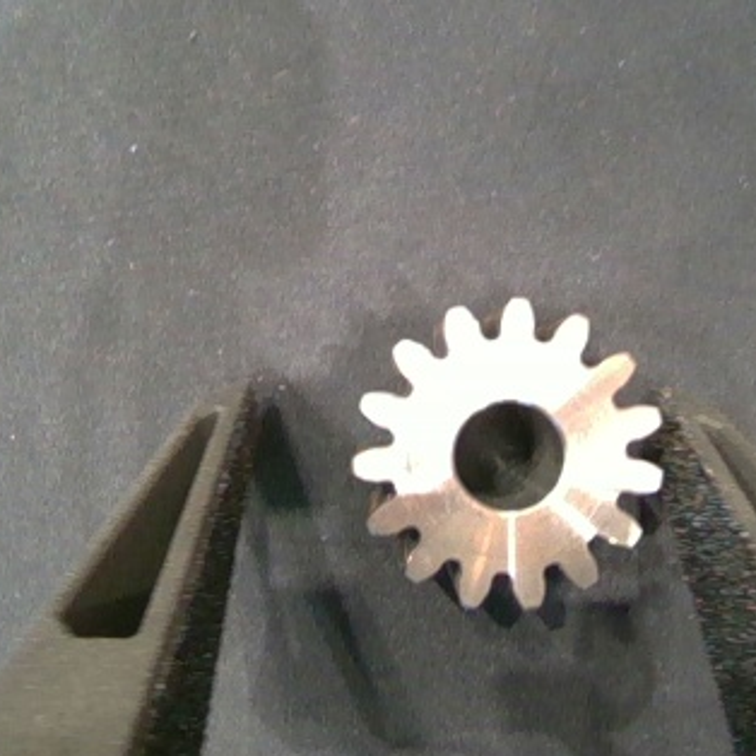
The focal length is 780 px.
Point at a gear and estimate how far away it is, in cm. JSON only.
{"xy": [509, 468], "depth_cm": 12.9}
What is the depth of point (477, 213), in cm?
13.1
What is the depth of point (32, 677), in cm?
7.1
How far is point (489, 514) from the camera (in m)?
0.109
